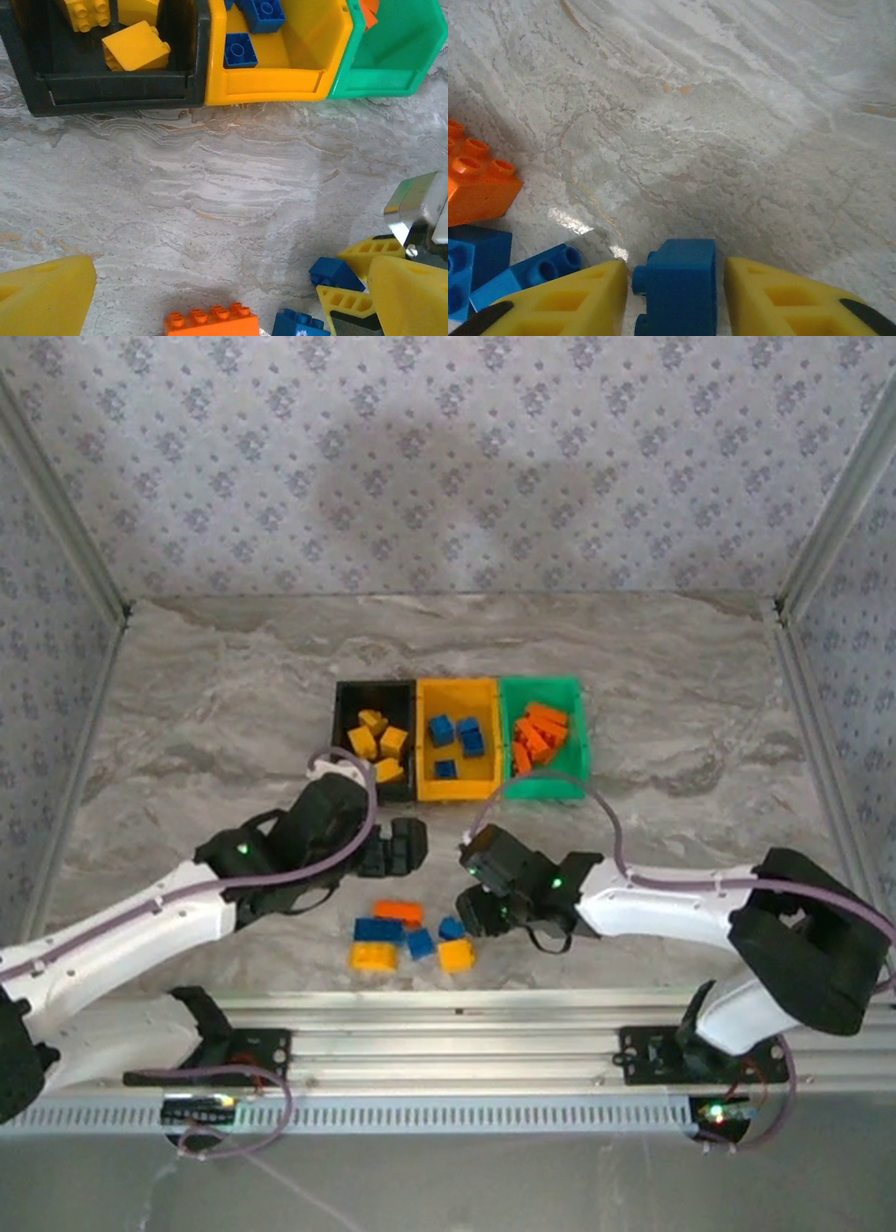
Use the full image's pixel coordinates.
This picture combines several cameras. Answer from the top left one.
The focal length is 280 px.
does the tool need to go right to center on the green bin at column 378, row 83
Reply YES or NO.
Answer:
YES
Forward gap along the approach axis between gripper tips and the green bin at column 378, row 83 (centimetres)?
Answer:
about 21.7 centimetres
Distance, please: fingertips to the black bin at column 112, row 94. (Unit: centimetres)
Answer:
about 15.5 centimetres
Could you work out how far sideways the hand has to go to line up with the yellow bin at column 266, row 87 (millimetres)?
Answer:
right by 29 millimetres
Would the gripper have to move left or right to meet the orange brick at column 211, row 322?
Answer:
left
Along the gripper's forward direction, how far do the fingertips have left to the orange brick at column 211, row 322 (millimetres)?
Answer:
about 55 millimetres
